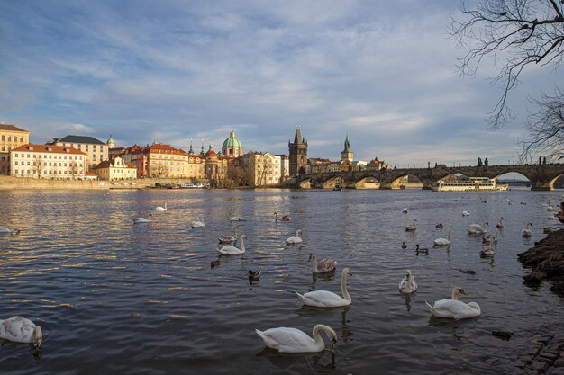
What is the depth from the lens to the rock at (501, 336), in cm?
748.4
